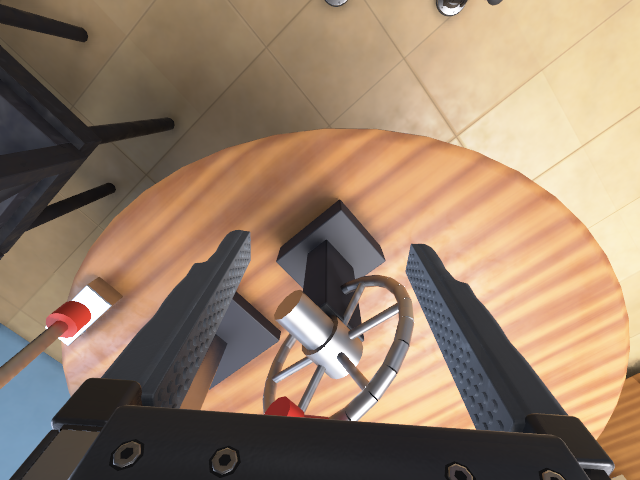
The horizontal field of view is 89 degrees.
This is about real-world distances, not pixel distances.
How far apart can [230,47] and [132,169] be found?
0.576 metres

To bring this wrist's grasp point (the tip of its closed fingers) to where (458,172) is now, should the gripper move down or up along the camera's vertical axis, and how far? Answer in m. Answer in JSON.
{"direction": "up", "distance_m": 0.101}

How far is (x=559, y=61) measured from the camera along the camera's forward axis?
1056 millimetres

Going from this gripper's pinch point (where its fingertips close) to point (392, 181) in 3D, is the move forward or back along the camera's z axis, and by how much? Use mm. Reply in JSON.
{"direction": "forward", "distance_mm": 296}

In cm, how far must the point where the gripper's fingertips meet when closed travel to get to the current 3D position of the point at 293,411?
10.3

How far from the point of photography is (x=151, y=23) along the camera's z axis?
1038 mm

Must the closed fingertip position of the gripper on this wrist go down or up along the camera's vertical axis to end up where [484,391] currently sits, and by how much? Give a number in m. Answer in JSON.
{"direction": "down", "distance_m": 0.034}

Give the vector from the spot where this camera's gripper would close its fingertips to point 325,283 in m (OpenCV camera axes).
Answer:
(0.001, 0.039, 0.170)

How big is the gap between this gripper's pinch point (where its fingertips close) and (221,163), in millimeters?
344

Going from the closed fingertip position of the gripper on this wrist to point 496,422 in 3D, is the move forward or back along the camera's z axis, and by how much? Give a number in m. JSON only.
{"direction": "back", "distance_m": 0.089}

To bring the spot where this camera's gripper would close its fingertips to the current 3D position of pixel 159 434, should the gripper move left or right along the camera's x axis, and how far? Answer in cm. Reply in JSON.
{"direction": "left", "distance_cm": 3.1}

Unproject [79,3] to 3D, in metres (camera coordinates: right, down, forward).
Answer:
(-0.756, -0.743, 1.021)

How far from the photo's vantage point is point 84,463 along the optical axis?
0.160 ft

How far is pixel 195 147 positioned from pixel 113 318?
786mm

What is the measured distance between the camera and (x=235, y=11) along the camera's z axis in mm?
1020

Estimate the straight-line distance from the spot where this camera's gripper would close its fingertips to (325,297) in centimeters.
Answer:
15.4

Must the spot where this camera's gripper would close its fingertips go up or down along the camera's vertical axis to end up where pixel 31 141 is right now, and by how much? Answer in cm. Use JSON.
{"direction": "up", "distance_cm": 20.1}

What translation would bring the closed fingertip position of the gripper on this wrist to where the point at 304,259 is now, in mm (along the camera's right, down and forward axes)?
(-27, 21, 287)

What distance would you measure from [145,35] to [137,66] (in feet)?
0.328

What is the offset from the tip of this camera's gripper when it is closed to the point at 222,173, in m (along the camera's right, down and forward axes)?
(-0.144, -0.101, 0.297)
